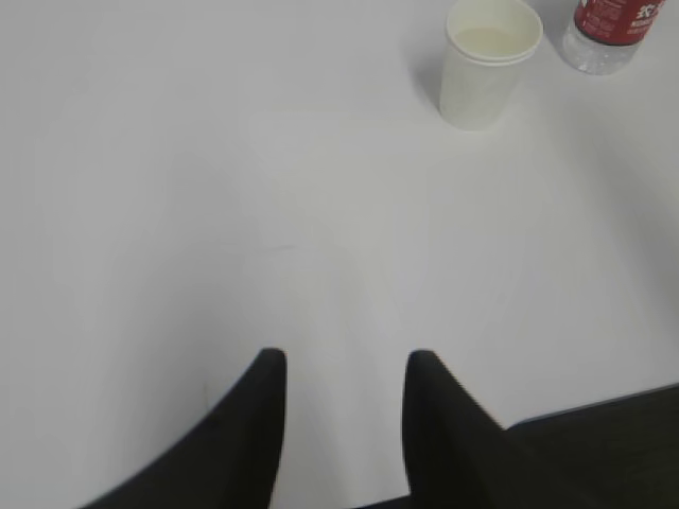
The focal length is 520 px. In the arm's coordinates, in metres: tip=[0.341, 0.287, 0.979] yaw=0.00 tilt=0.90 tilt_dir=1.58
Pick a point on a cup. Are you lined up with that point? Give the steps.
Cup: pixel (488, 63)
Going straight down, the gripper lands at: (348, 480)
Error right in the image ≈ 0.098 m
Error up in the image ≈ 0.257 m
Image right, in the arm's axes = (cos(yaw), sin(yaw)) = (cos(0.00), sin(0.00)) = (1.000, 0.000)
Image up, in the arm's axes = (-sin(yaw), cos(yaw)) = (0.000, 1.000)
Move = error right × image right + error up × image up = 0.098 × (1.000, 0.000) + 0.257 × (0.000, 1.000) = (0.098, 0.257) m
Goal = tip + move = (0.341, 0.287) + (0.098, 0.257) = (0.439, 0.544) m
Distance to move = √(0.098² + 0.257²) = 0.275 m
Lined up (within 0.02 m)? 0.275 ≥ 0.02, so no
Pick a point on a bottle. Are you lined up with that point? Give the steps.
Bottle: pixel (614, 35)
Going straight down, the gripper lands at: (348, 480)
Error right in the image ≈ 0.218 m
Error up in the image ≈ 0.327 m
Image right, in the arm's axes = (cos(yaw), sin(yaw)) = (cos(0.00), sin(0.00)) = (1.000, 0.000)
Image up, in the arm's axes = (-sin(yaw), cos(yaw)) = (0.000, 1.000)
Move = error right × image right + error up × image up = 0.218 × (1.000, 0.000) + 0.327 × (0.000, 1.000) = (0.218, 0.327) m
Goal = tip + move = (0.341, 0.287) + (0.218, 0.327) = (0.559, 0.614) m
Distance to move = √(0.218² + 0.327²) = 0.393 m
Lined up (within 0.02 m)? 0.393 ≥ 0.02, so no
